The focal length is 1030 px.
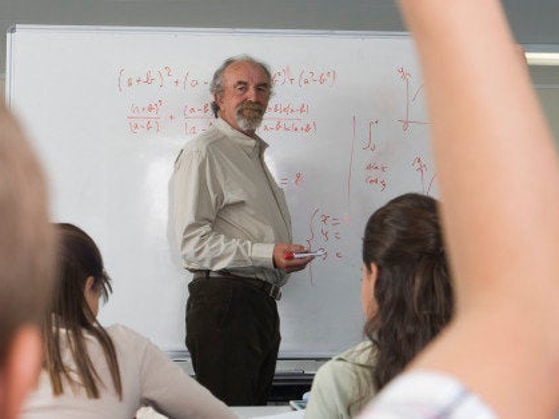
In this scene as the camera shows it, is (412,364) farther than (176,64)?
No

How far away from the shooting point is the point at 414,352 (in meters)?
1.88

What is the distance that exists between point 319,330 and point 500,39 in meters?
3.77

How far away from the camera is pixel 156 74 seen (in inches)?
160

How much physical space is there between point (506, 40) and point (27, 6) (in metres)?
5.21

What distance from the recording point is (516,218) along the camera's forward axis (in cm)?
36

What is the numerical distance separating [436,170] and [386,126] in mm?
3821

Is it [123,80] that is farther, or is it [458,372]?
[123,80]

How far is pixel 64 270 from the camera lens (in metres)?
2.10

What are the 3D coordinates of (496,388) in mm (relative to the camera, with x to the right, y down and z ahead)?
(73, 60, 349)

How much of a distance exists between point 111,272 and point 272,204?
69cm

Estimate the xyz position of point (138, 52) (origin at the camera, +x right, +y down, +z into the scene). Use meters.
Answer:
(-0.56, -0.62, 4.07)

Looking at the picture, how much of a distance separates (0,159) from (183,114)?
12.6 feet

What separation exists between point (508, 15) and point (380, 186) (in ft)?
6.12

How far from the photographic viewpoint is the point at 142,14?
5592 millimetres

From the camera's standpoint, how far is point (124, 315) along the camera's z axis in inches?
158

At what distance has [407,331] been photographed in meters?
1.93

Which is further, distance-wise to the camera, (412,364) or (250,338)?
(250,338)

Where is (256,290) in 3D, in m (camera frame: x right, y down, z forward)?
(-0.08, 0.30, 3.83)

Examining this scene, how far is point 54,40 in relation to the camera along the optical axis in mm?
4047

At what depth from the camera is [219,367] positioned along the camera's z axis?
149 inches
